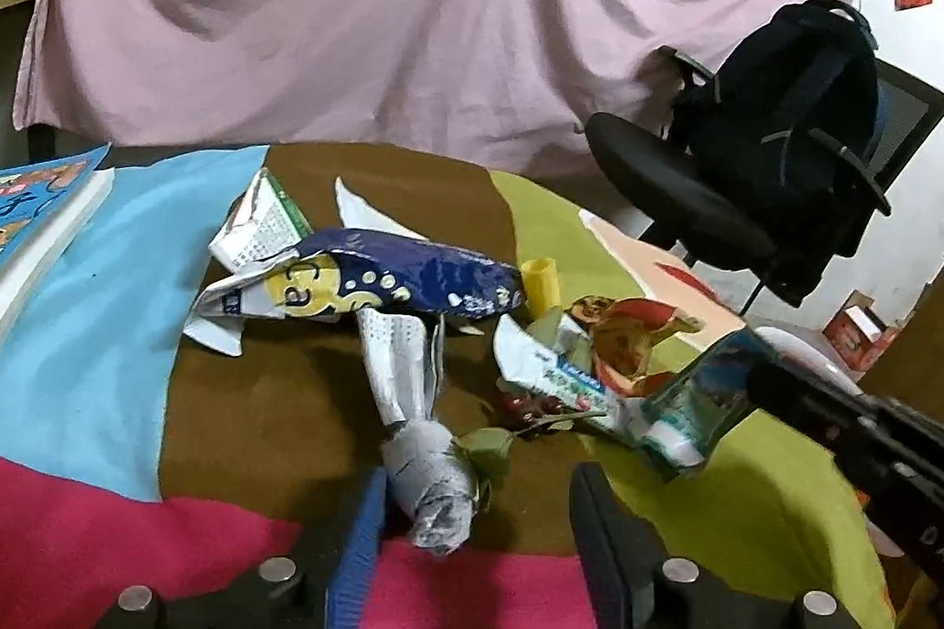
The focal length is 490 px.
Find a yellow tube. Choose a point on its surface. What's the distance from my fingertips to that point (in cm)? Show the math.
Where the fingertips would meet: at (473, 477), depth ≈ 13.1 cm
Yellow tube: at (541, 283), depth ≈ 22.0 cm
Forward = object depth − fingertip depth = 22.0 − 13.1 = 8.9 cm
Right of the fingertips ≈ 3.0 cm
Down from the fingertips ≈ -6.5 cm
Distance = √(forward² + right² + down²) = √(8.9² + 3.0² + (-6.5)²) = 11.4 cm
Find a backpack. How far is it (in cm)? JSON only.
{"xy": [753, 170], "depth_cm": 68.9}
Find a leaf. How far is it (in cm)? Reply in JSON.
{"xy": [484, 447], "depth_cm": 12.5}
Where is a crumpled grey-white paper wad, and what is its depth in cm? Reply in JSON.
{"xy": [432, 475], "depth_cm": 11.3}
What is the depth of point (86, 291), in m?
0.150
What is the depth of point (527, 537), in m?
0.137
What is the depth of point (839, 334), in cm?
198.7
